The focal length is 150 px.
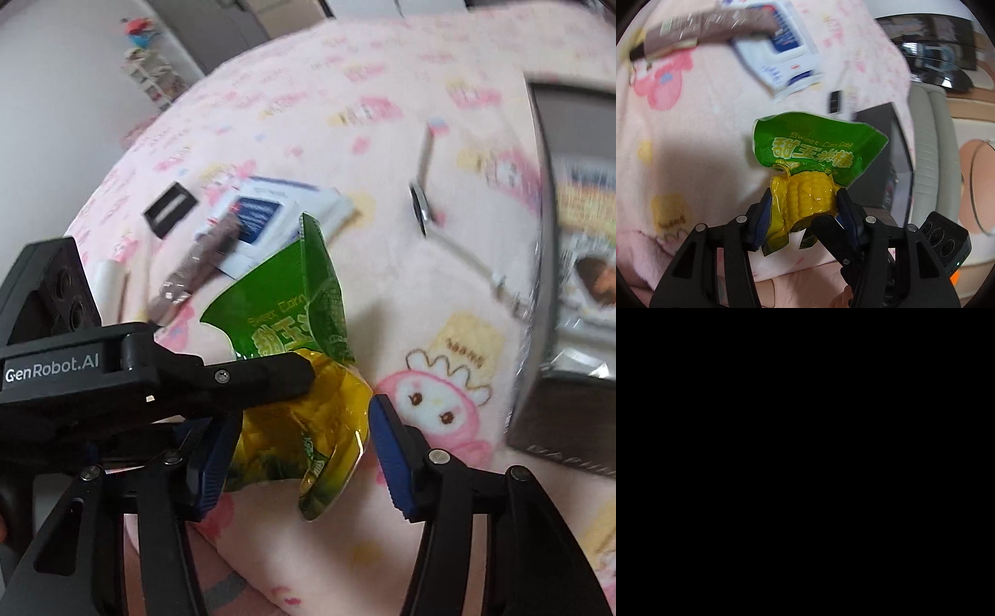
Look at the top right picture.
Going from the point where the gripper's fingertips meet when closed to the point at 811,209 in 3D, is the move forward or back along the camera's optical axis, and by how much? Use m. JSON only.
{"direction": "back", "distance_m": 0.035}

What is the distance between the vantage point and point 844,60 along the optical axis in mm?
261

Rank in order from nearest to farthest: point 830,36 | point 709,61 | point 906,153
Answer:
point 709,61, point 830,36, point 906,153

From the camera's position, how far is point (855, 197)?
0.19 metres

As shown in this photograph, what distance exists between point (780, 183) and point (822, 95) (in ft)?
0.48

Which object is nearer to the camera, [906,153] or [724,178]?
[724,178]

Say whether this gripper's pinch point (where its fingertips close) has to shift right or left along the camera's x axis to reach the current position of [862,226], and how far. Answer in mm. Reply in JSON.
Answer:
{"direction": "right", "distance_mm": 32}

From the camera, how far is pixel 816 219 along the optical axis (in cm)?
9.1

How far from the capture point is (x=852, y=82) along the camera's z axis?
0.29 meters

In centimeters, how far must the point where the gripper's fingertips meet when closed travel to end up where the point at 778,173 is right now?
3.2

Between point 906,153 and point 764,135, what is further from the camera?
point 906,153

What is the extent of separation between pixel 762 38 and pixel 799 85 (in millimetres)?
68

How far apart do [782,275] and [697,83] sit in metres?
0.26

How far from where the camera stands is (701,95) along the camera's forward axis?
81 mm

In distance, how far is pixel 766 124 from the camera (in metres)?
0.10

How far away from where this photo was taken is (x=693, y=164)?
3.18 inches

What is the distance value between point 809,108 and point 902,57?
1120 millimetres

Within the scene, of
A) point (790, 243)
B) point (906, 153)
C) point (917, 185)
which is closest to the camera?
point (790, 243)

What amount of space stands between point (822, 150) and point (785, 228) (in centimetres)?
6.5

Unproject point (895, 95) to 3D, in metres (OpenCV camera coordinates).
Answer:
(0.447, -0.294, 0.571)

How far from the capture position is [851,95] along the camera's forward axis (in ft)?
0.95

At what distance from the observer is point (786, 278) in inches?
6.67

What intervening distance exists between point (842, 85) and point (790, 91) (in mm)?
153

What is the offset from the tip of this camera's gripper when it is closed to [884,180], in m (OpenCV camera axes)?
(0.106, -0.001, 0.040)

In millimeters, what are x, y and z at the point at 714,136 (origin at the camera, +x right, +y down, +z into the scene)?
(-67, -14, 93)

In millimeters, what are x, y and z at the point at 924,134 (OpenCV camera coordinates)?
(821, -135, 735)

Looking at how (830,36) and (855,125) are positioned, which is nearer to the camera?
(855,125)
